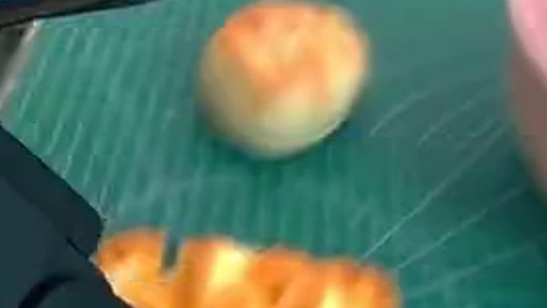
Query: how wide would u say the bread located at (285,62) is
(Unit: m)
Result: Around 0.07 m
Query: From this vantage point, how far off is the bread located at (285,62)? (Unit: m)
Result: Around 0.33 m
